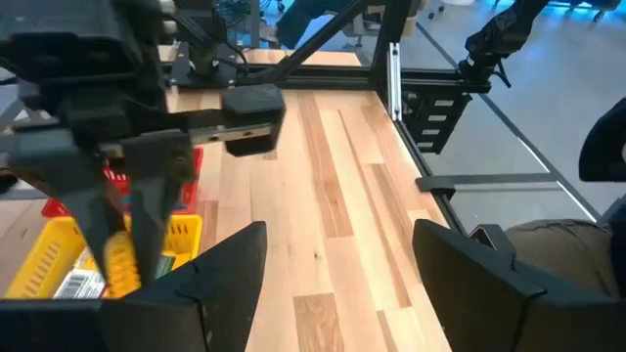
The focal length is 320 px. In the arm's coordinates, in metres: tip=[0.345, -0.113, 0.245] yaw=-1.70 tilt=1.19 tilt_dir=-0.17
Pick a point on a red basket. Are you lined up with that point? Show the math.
Red basket: at (53, 210)
Where the gripper would land if lowered straight down: below the picture
Gap right in the picture: about -0.272 m
Gap up in the picture: about 0.156 m
Picture right, in the arm's axes = (cos(yaw), sin(yaw)) = (cos(-1.70), sin(-1.70)) = (-0.129, -0.992)
Picture up, in the arm's axes = (-sin(yaw), cos(yaw)) = (0.992, -0.129)
Move = gap right * picture right + gap up * picture up = -0.272 * (-0.129, -0.992) + 0.156 * (0.992, -0.129) = (0.190, 0.250) m
New position = tip + move = (0.345, -0.113) + (0.190, 0.250) = (0.535, 0.137) m
Distance to move = sqrt(0.190^2 + 0.250^2) = 0.314 m
Lined up (within 0.02 m)? 0.314 >= 0.02, so no
